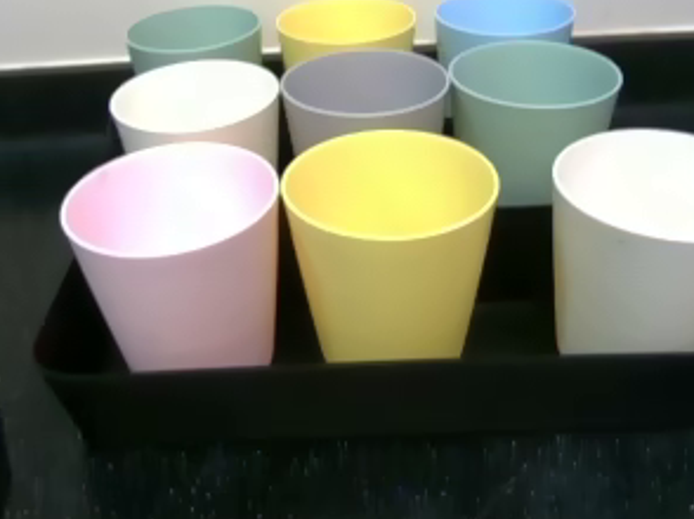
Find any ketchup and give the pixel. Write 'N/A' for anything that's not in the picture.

N/A

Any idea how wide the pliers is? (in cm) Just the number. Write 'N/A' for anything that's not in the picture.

N/A

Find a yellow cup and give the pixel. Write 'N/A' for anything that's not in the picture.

390,241

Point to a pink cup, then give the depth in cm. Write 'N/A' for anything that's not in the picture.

173,258, 24.7 cm

